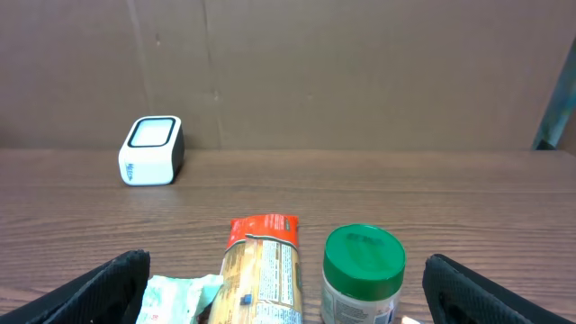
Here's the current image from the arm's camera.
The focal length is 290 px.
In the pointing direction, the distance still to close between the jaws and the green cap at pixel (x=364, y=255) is 111 mm.
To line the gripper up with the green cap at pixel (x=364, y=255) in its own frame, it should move 63 mm to the right and 96 mm down.
